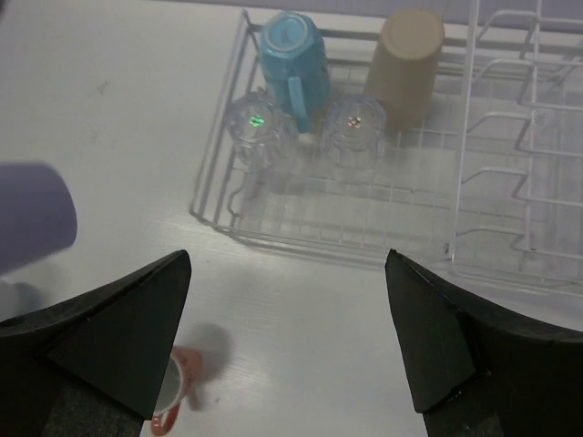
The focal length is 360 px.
1. If the gripper moves 30 inches in the direction it points, is it still short of the tan cup near (x=404, y=67), or not?
No.
2. If the gripper were to line up with the mug near (x=185, y=363), would it shift left or right?
Left.
3. how far left or right do the fingers have to go to be in line with the tan cup near (x=404, y=67)
4.2 inches right.
4. From fingertips to the light blue cup near (x=292, y=56), what's the distance?
Roughly 11.7 inches.
